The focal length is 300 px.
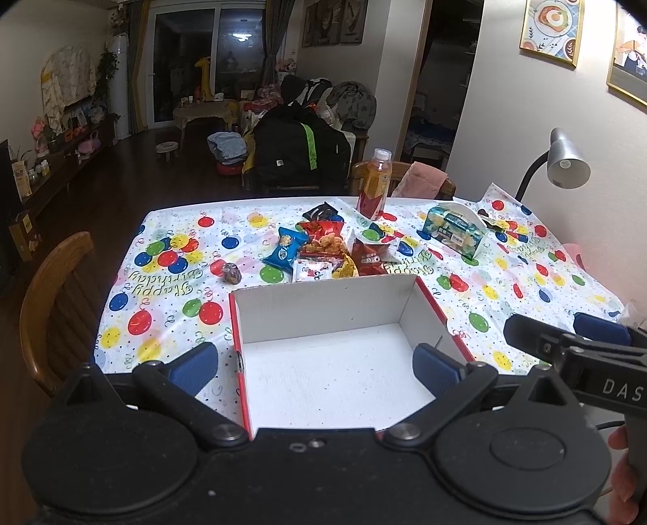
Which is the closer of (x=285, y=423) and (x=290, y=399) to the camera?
(x=285, y=423)

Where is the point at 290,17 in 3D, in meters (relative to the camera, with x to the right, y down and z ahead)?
(-0.424, -4.021, 3.423)

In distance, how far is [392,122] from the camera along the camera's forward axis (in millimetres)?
2201

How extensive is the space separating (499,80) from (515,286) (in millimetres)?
1007

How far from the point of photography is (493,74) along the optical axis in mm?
969

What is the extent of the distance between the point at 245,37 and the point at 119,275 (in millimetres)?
4866

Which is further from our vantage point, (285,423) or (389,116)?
(389,116)

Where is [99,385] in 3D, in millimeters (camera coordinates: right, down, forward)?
(-67, 34, 69)

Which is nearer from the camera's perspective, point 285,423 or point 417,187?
point 285,423

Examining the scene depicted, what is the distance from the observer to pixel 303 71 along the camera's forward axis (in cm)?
364.0

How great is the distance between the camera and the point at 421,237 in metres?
0.746

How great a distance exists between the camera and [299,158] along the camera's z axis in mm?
2028

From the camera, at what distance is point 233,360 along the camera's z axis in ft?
1.351

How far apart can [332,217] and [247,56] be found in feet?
15.167

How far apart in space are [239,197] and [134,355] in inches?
80.33

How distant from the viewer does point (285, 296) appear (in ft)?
1.325

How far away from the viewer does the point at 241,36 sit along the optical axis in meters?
3.523

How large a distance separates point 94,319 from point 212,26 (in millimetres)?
4845

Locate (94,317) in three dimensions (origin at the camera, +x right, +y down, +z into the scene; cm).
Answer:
(-60.8, 11.6, 65.1)

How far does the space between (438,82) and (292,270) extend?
4.464 m

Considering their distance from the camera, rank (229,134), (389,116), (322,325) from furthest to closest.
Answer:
(229,134) → (389,116) → (322,325)

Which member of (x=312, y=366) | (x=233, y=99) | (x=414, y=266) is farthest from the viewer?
(x=233, y=99)

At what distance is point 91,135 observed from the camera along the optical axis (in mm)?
2679
